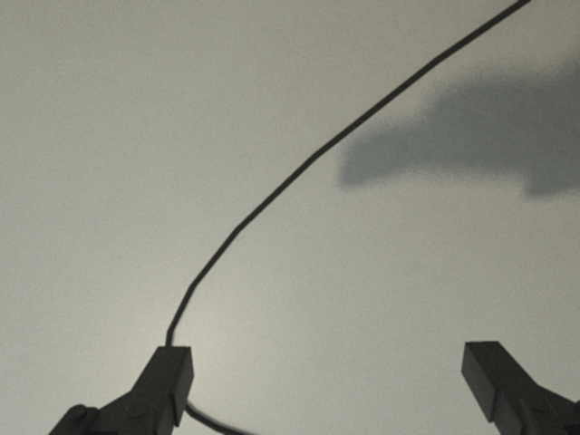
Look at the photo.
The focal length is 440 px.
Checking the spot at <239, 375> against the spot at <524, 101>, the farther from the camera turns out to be the spot at <239, 375>.
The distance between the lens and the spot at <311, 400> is 25.2 centimeters.
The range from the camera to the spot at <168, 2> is 24.1 centimeters.
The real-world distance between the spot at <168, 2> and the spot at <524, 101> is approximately 19.5 centimeters.
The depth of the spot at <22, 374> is 27.6 centimeters.
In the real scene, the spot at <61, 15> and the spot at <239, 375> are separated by 23.0 centimeters, point to point.
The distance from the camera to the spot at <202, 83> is 24.3 centimeters.
